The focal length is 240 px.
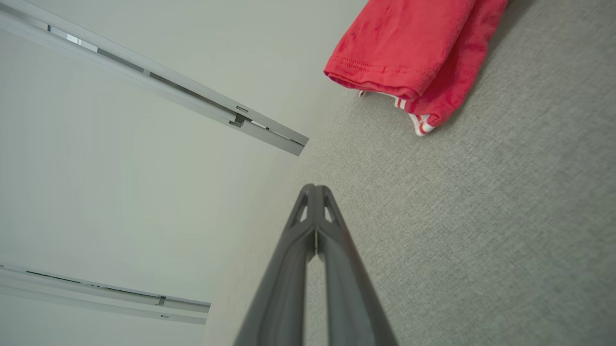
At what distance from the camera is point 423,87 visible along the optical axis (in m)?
0.161

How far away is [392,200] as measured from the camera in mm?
194

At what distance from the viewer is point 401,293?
0.525 ft

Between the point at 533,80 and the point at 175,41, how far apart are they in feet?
1.735

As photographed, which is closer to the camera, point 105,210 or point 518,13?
point 518,13

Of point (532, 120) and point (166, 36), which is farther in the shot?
point (166, 36)

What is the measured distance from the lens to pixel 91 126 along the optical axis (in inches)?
19.25

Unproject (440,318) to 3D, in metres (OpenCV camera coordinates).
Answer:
(0.077, 0.085, 0.135)

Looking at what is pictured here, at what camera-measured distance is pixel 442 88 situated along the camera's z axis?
0.547 feet

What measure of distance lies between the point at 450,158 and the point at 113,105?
1.986 ft

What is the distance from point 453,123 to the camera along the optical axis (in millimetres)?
170

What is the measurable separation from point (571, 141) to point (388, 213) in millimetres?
115

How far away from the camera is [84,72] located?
0.434 metres

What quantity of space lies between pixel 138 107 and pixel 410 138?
21.38 inches

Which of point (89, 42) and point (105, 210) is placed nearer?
point (89, 42)

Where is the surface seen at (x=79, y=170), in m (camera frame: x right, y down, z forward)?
(-0.535, -0.007, 0.533)

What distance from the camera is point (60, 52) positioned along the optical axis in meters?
0.409

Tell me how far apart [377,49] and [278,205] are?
29.9 centimetres

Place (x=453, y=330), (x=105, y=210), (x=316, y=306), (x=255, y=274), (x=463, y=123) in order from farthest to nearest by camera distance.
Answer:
(x=105, y=210) → (x=255, y=274) → (x=316, y=306) → (x=463, y=123) → (x=453, y=330)

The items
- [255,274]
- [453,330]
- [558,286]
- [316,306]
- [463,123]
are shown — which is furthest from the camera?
[255,274]

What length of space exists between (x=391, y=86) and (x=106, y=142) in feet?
2.011

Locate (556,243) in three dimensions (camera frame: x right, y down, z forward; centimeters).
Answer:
(11.3, 3.2, 10.4)

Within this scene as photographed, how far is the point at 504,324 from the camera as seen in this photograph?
111mm
